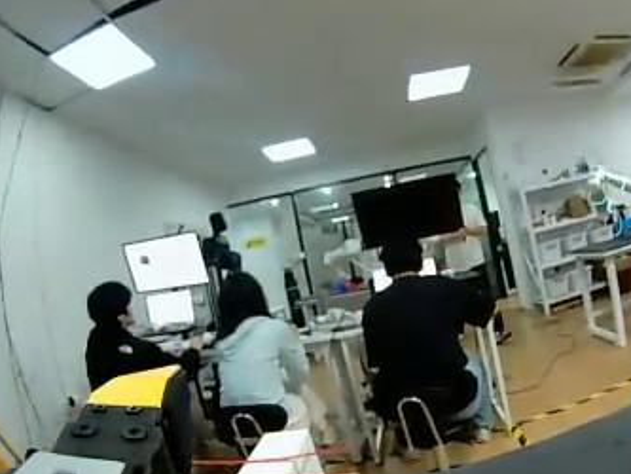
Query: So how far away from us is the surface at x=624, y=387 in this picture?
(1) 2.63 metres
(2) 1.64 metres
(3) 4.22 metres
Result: 2
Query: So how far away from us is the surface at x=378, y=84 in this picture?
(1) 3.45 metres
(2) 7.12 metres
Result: 1
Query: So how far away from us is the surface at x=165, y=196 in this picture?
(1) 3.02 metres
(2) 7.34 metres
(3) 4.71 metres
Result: 3
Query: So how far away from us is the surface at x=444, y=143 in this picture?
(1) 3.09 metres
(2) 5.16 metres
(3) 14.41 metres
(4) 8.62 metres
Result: 2
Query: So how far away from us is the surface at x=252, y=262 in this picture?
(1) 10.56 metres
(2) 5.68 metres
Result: 2
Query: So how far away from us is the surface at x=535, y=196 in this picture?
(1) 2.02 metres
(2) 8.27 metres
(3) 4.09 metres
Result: 3
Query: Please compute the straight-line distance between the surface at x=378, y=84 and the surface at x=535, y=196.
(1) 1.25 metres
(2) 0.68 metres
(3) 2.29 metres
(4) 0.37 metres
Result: 3
